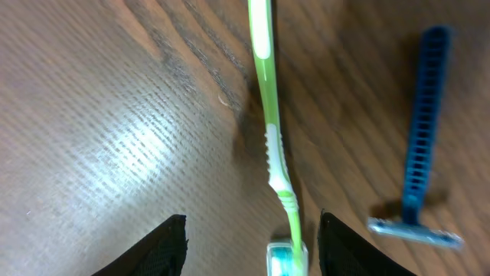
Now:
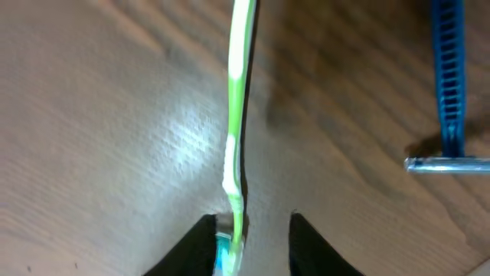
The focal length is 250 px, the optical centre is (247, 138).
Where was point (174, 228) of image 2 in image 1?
[114, 251]
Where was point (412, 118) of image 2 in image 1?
[381, 181]
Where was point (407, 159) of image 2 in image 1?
[369, 217]
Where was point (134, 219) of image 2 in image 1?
[67, 233]
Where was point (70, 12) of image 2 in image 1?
out of view
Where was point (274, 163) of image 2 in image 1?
[245, 199]
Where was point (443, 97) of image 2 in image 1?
[411, 169]
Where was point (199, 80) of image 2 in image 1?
[191, 96]
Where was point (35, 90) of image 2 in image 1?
out of view
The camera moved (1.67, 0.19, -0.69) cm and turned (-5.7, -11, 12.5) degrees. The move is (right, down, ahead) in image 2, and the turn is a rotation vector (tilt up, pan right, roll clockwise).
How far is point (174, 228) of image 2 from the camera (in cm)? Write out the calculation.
Match in image 1: (114, 251)
Lens distortion: small
With the camera's turn undone = (114, 251) rotated by (5.7, 11, -12.5) degrees = (196, 234)
Parallax in x = 196 − 174 = 22 px
Pixels from centre = 196 − 247 = -51 px
Depth = (focal length × move right − pixels from centre × move ahead) ÷ parallax = (250 × 1.67 − (-51) × (-0.69)) ÷ 22 = (417.5 − 35.19) ÷ 22 = 382.31 ÷ 22 = 17.4 cm
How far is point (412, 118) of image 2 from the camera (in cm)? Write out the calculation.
Match in image 1: (381, 181)
Lens distortion: small
With the camera's turn undone = (381, 181) rotated by (5.7, 11, -12.5) degrees = (454, 121)
Parallax in x = 454 − 412 = 42 px
Pixels from centre = 454 − 247 = 207 px
Depth = (focal length × move right − pixels from centre × move ahead) ÷ parallax = (250 × 1.67 − 207 × (-0.69)) ÷ 42 = (417.5 − (-142.83)) ÷ 42 = 560.33 ÷ 42 = 13.3 cm
